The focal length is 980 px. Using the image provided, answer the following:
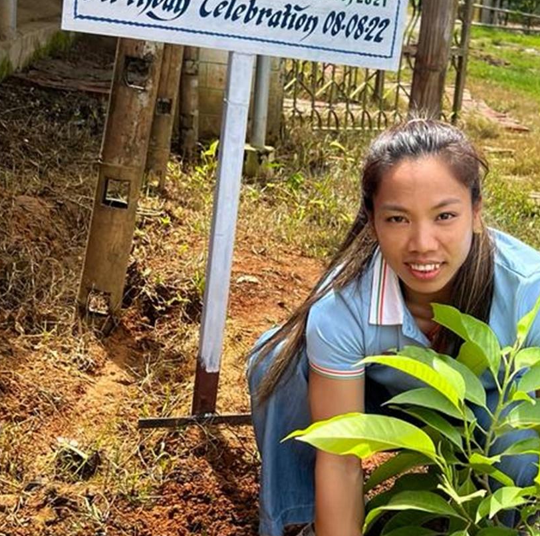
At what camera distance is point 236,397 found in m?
2.85

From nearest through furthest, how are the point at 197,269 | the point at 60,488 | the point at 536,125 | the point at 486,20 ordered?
the point at 60,488 → the point at 197,269 → the point at 536,125 → the point at 486,20

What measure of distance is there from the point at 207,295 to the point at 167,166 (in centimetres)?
205

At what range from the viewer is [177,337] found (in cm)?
314

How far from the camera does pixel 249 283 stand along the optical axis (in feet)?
12.0

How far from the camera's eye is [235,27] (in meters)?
2.28

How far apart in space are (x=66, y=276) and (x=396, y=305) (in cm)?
160

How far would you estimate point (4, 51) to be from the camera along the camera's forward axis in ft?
19.3

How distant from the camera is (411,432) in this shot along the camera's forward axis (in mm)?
1582

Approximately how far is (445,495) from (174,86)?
246 centimetres

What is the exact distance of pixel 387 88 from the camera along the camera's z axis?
877cm

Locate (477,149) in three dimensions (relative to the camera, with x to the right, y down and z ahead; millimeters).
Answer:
(433, -247, 2027)

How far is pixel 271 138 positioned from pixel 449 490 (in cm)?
425

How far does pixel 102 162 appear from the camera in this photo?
291 centimetres

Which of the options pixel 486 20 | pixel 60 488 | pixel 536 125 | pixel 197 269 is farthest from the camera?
pixel 486 20

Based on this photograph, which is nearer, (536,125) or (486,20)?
(536,125)

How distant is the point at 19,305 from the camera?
3.02 meters

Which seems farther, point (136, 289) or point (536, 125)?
point (536, 125)

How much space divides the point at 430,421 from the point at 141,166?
4.93ft

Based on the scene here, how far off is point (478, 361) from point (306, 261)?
2.31 m

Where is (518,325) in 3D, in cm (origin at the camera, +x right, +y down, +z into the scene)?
(43, 10, 169)

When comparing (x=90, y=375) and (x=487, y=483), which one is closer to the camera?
(x=487, y=483)

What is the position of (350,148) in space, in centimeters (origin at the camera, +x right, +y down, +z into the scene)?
(50, -75, 610)
